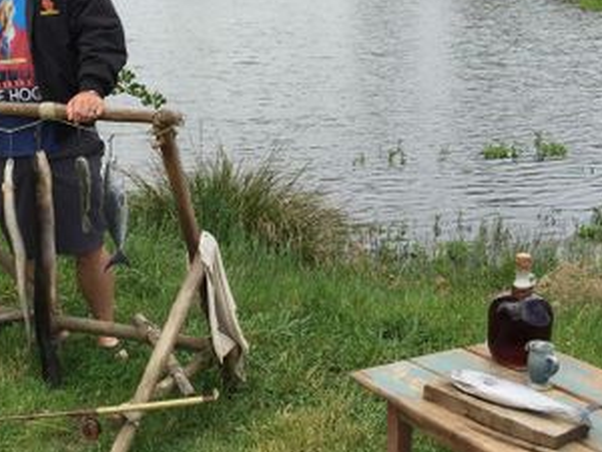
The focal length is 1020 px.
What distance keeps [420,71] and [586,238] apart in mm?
14141

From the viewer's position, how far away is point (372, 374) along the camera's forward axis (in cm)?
384

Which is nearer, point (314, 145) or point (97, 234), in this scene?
point (97, 234)

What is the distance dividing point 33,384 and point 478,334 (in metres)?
2.48

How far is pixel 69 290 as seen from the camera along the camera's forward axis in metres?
6.34

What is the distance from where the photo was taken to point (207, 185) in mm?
9510

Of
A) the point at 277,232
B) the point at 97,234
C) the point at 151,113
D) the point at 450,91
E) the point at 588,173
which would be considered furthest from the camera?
the point at 450,91

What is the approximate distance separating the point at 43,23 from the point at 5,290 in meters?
2.26

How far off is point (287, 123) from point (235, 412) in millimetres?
13950

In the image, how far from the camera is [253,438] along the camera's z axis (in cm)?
452

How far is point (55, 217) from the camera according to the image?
4.75 m

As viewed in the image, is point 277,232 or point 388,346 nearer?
point 388,346

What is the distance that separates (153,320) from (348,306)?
1144 millimetres

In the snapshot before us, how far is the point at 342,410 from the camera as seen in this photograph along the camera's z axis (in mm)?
4802

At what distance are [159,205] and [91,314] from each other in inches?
148

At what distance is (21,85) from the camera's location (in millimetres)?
4581

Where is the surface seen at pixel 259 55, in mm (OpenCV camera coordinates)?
(-1141, -4706, 27980)

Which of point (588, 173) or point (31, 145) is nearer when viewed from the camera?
point (31, 145)

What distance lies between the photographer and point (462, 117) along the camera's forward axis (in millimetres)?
19390

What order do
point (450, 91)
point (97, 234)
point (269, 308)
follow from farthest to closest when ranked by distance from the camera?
point (450, 91), point (269, 308), point (97, 234)

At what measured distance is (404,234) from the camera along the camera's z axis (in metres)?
11.3

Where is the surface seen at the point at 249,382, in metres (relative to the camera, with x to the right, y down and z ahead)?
(-0.25, 0.77, 5.02)

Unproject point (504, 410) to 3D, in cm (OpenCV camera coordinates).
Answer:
(66, 60, 338)
